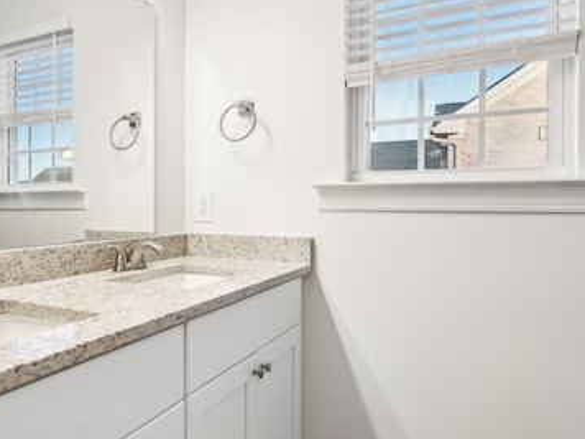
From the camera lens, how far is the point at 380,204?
1.67 meters

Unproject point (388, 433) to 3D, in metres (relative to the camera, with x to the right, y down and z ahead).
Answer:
(0.32, 0.74, 1.71)

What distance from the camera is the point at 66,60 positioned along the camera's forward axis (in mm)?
1398

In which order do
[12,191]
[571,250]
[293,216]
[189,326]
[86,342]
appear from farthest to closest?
1. [293,216]
2. [571,250]
3. [12,191]
4. [189,326]
5. [86,342]

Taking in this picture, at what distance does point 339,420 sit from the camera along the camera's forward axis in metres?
1.77

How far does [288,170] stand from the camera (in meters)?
1.80

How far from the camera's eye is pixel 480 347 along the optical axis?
1.61 m

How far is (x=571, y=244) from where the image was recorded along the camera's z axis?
151 cm

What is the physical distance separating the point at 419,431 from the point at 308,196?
887mm

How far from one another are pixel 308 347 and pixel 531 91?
1142 mm

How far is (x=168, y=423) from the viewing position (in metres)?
0.98

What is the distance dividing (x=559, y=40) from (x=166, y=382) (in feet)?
4.73

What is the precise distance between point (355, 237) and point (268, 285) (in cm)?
42

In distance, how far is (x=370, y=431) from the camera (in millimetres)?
1728

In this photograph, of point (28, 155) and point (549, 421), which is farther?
point (549, 421)

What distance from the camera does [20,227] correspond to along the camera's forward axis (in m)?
1.26

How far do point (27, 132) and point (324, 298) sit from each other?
1159 mm

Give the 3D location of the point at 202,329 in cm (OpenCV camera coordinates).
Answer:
(-22, 26, 111)

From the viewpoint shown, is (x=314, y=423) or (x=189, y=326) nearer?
(x=189, y=326)

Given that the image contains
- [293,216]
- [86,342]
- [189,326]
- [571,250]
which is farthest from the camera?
[293,216]

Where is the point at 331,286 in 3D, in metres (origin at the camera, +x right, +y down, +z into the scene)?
(0.13, 0.25, 1.76)

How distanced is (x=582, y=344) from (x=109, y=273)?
1.45m

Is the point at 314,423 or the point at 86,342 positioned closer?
the point at 86,342
